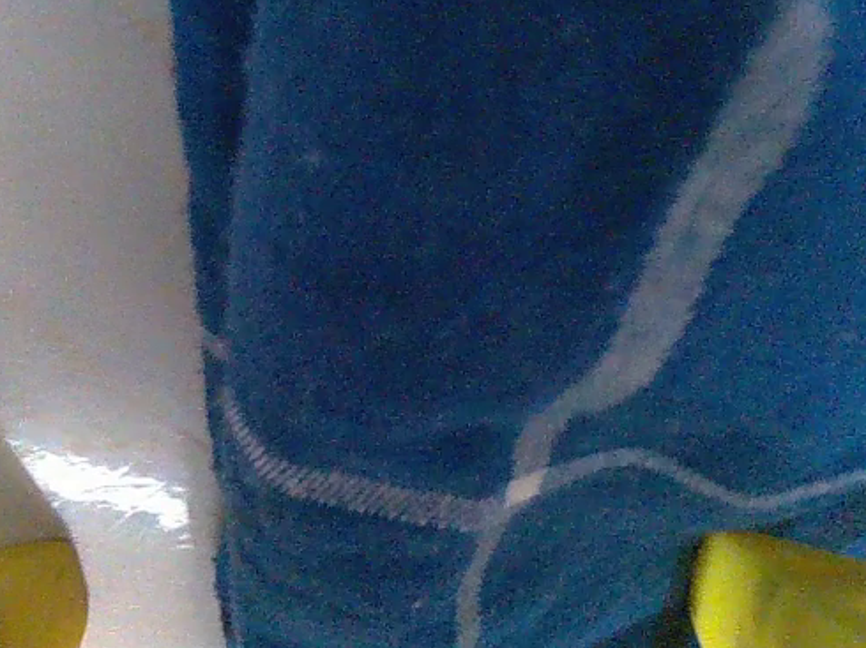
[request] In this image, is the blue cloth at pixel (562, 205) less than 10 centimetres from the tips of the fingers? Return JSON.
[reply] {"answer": true}
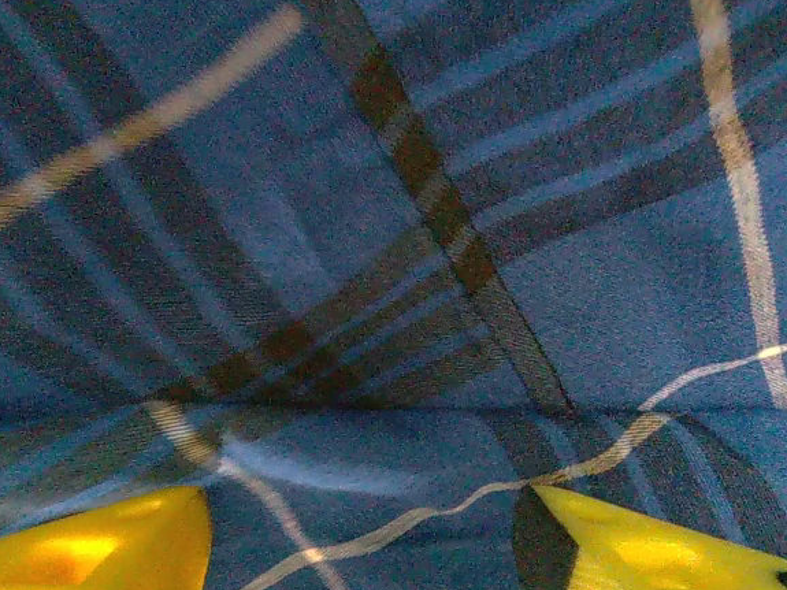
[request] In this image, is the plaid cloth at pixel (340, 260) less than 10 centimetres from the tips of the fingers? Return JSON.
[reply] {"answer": true}
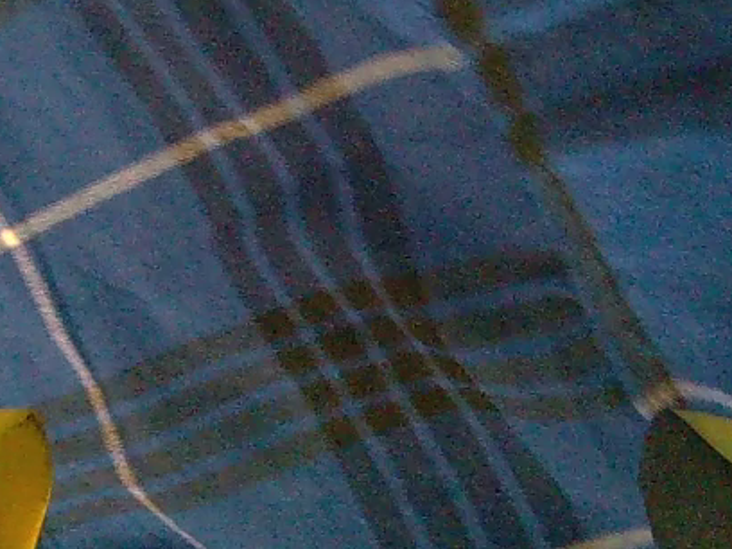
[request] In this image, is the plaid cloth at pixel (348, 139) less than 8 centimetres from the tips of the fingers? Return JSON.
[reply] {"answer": true}
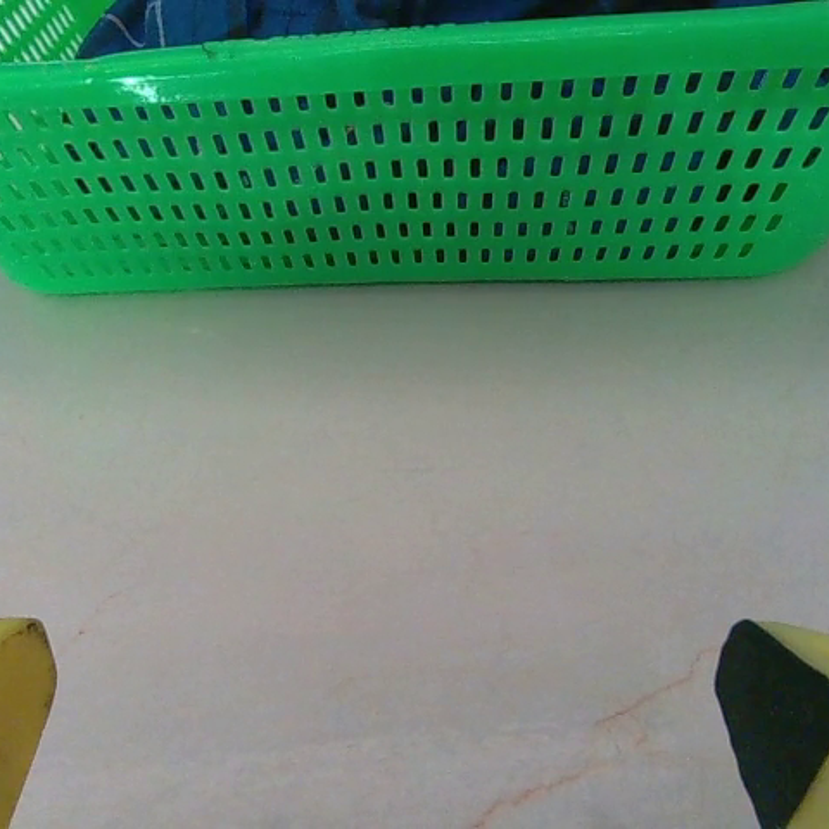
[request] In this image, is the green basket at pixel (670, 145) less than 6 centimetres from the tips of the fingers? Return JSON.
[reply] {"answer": false}
